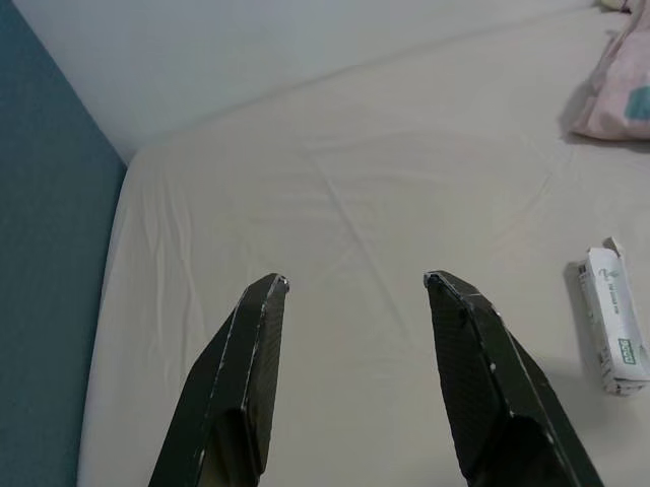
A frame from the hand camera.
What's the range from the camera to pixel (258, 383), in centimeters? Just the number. 7.5
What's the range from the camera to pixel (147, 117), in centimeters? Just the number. 86.2
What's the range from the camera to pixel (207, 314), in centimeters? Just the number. 54.8
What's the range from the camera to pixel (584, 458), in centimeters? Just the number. 6.1
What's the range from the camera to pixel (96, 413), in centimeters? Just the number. 48.9
